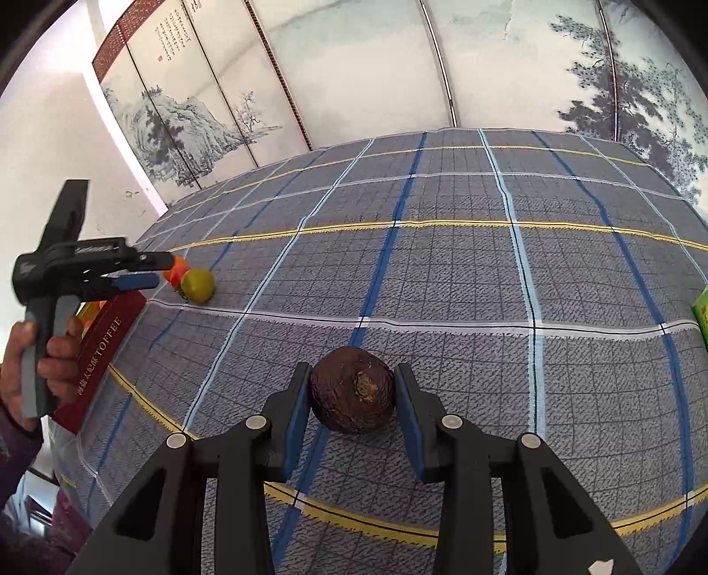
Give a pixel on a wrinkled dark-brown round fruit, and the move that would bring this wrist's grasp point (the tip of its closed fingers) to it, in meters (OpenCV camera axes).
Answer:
(351,389), offset (-0.001, -0.003, -0.030)

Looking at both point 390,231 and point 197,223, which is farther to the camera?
point 197,223

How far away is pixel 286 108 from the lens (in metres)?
0.760

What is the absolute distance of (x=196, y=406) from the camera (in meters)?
0.161

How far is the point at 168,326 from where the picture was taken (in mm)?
241

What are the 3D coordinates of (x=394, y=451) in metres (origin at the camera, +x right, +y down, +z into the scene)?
(0.019, 0.070, 0.111)

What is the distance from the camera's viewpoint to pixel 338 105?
27.46 inches

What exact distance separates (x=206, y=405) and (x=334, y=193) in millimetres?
277

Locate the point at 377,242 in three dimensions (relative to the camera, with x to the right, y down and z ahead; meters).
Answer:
(0.021, -0.049, 0.224)

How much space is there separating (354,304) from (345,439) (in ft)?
0.294

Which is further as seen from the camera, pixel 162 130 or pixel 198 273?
pixel 162 130

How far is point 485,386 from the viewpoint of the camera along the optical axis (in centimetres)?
11.8

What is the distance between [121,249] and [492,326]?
10.98 inches

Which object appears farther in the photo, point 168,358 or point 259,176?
point 259,176

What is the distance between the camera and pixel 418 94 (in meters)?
0.602

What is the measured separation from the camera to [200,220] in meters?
0.466

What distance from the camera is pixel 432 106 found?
620mm

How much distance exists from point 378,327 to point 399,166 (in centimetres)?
26.1
